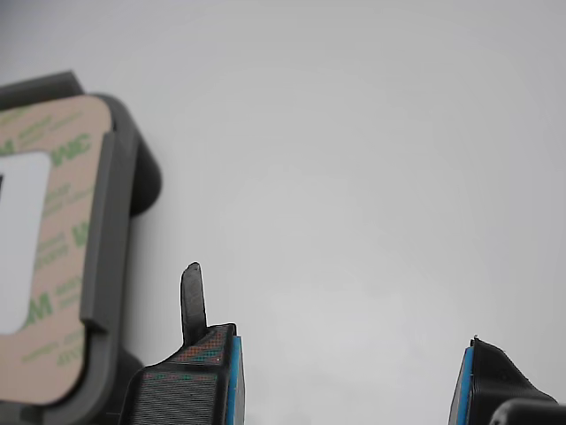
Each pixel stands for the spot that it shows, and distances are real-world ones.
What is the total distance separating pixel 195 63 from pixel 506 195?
214 mm

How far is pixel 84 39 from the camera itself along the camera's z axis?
1.363 feet

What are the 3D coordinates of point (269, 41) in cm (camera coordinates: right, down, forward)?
(-1.6, -12.2, 38.7)

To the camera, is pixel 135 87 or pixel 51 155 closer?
pixel 51 155

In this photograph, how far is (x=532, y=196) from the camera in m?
0.320

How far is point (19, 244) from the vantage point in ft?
0.843

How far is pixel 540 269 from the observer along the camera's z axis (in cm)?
30.1

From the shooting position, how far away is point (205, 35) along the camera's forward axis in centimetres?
39.7

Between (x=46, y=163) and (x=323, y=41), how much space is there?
198 mm

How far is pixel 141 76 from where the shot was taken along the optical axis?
0.388 meters

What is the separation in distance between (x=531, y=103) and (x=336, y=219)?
0.483 feet

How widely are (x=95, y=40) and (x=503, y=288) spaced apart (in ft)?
1.076

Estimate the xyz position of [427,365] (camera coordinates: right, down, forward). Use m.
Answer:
(0.066, 0.068, 0.288)

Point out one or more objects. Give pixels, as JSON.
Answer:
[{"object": "film", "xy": [62, 238]}]

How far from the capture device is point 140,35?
407mm

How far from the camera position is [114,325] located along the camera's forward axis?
254 mm
